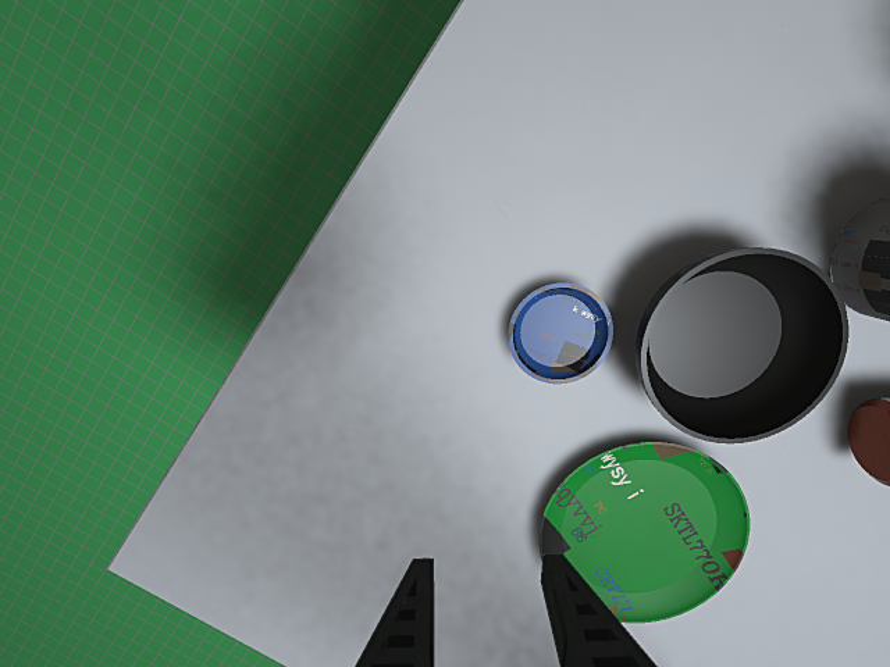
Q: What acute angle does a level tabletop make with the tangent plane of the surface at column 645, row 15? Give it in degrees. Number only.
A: 0
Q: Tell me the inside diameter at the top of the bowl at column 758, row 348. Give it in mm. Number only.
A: 107
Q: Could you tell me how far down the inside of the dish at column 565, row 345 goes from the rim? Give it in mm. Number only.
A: 8
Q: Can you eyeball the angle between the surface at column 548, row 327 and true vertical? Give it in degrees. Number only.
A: 90
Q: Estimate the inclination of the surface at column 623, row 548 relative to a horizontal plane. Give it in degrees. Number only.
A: 0
